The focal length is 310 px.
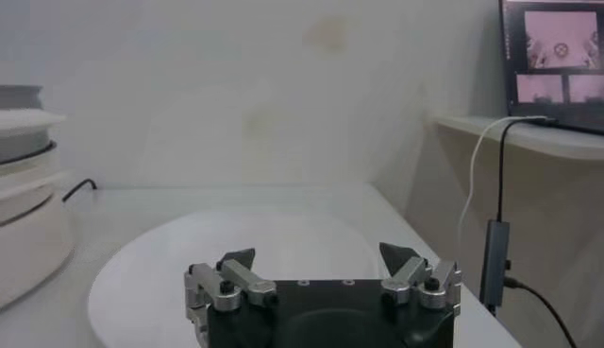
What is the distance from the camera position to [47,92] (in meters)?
0.633

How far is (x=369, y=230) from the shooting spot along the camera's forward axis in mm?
499

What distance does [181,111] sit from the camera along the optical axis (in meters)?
0.648

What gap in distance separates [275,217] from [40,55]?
1.921ft

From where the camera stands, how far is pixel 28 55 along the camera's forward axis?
615mm

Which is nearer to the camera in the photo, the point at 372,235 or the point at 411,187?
the point at 372,235

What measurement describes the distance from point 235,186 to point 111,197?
252 millimetres

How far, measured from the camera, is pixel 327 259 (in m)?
0.404

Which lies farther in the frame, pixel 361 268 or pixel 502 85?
pixel 502 85

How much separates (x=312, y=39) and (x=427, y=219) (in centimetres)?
49.5

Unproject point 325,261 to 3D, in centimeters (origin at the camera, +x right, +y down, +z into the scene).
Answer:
(2.7, 10.5, 40.0)

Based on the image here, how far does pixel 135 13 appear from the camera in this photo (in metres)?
0.613

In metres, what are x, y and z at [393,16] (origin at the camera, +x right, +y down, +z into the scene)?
(0.181, -0.331, 0.629)

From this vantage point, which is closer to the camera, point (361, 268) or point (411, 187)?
point (361, 268)

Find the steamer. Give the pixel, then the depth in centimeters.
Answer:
(28,204), 34.0 centimeters

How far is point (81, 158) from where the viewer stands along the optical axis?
0.663 m

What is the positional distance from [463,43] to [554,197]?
373 millimetres

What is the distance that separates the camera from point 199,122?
65.7cm
